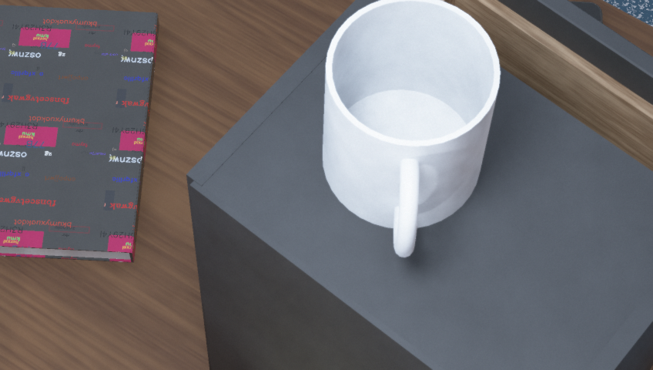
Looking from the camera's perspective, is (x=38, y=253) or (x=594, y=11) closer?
(x=38, y=253)

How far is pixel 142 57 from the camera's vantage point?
132.5cm

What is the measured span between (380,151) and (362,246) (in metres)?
0.086

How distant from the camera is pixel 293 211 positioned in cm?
92.8

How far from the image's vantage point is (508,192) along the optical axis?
93.6 cm

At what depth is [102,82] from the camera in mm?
1314

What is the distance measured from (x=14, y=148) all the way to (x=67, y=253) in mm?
95

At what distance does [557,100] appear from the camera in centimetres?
106.4

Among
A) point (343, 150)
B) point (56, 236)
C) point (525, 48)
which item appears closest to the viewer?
point (343, 150)

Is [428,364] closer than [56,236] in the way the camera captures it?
Yes

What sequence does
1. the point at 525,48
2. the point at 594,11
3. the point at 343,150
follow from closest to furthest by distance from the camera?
the point at 343,150, the point at 525,48, the point at 594,11

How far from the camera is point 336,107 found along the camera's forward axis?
0.851 metres

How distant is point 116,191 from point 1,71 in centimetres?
14.2

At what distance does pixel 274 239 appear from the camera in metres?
0.920

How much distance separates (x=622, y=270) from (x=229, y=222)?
8.58 inches

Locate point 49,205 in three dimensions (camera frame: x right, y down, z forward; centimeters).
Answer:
(-20.9, 1.5, 126.5)

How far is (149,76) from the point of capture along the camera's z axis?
1.317 m

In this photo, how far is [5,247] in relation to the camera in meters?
1.255

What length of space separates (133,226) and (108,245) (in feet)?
0.079

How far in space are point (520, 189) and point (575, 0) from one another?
1.569ft

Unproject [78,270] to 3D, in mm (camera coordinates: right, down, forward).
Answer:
(-186, 64, 1261)

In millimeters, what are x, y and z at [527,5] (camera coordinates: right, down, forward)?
(123, -110, 1022)

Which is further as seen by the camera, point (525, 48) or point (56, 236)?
point (56, 236)
